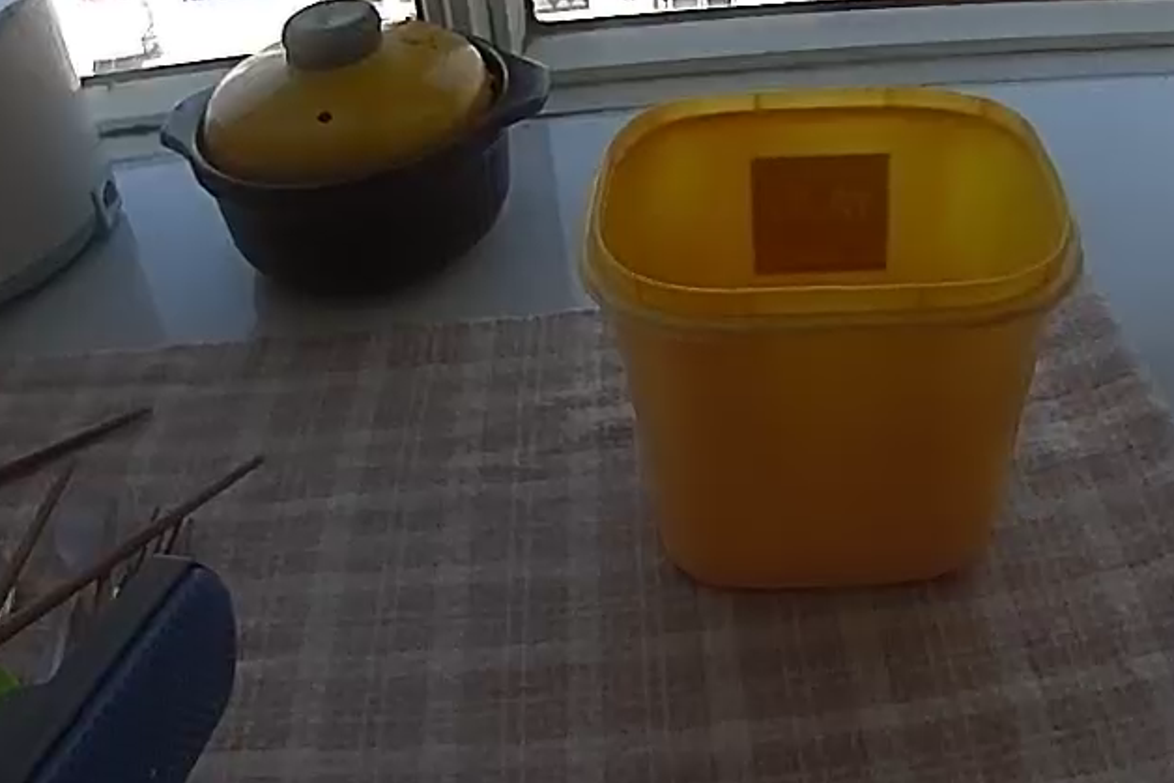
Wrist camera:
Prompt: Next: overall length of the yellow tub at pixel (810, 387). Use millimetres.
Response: approximately 169 millimetres

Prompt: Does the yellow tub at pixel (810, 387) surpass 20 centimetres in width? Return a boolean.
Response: false

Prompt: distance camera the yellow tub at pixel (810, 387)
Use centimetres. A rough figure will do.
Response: approximately 32 centimetres

